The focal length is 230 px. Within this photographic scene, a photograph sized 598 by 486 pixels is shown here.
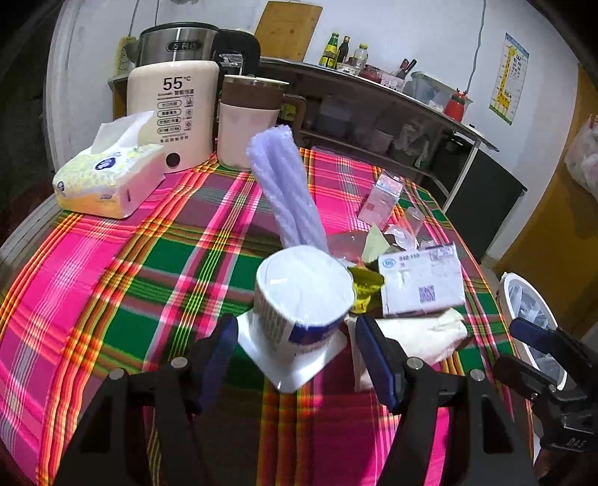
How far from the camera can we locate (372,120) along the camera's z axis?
41.57 inches

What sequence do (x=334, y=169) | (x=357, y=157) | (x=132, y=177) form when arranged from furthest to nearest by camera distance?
(x=357, y=157), (x=334, y=169), (x=132, y=177)

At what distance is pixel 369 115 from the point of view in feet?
3.397

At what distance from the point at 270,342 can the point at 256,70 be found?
1.224ft

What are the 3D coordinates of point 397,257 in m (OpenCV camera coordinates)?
(0.060, 0.000, 0.126)

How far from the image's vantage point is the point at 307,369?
0.131 metres

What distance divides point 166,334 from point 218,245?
92 millimetres

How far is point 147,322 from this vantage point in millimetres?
127

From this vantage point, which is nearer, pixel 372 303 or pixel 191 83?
pixel 372 303

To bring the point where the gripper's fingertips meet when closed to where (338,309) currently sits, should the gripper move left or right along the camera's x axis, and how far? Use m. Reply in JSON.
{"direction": "right", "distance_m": 0.019}

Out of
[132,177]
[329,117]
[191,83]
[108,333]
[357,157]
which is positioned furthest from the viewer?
[357,157]

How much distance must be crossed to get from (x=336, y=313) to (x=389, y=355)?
0.029m

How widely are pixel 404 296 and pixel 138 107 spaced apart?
34.3cm

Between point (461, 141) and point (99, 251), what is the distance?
152.8 centimetres

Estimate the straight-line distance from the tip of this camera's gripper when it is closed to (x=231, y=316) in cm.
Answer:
3.8

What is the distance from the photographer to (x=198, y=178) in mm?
262

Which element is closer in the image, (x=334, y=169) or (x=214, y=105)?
(x=214, y=105)

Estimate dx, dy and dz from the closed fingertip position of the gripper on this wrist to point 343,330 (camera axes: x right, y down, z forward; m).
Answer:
(0.035, 0.017, 0.026)

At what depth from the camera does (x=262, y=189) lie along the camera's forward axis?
13.4 centimetres

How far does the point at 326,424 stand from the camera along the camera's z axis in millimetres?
107

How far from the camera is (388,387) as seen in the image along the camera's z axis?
6.7 centimetres

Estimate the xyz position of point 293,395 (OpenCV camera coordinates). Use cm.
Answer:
(-0.1, 8.2, 11.9)

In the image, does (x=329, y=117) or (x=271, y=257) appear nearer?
(x=271, y=257)

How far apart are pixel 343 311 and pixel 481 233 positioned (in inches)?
62.88

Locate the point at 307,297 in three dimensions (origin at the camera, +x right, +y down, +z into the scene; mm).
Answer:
(5, 18, 100)

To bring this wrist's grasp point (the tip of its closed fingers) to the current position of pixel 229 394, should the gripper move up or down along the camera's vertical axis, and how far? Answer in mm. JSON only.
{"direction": "down", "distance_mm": 43}

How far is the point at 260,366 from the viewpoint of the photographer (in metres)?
0.127
